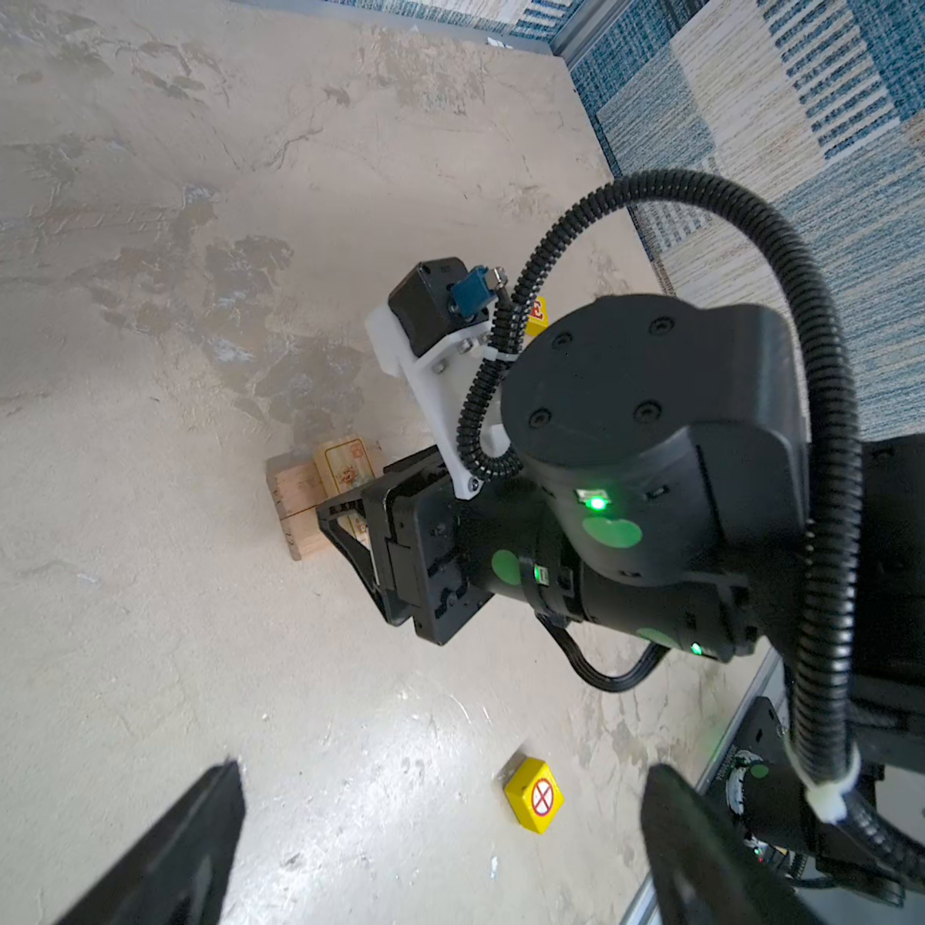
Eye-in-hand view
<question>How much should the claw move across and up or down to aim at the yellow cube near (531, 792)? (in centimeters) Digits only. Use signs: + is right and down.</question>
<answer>(6, 26)</answer>
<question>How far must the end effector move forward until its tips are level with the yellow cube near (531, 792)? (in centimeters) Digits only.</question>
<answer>15</answer>
